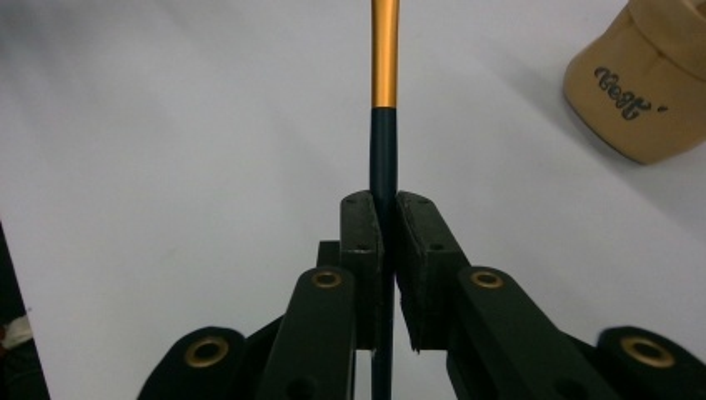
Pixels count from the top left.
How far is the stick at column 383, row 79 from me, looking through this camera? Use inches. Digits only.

3.3

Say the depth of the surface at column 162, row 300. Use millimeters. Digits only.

180

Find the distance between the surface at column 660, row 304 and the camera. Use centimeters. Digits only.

16.8

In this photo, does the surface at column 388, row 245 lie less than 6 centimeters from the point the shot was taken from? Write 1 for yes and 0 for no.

0

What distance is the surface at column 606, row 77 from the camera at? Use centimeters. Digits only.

18.7

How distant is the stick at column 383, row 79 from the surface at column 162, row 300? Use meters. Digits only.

0.160

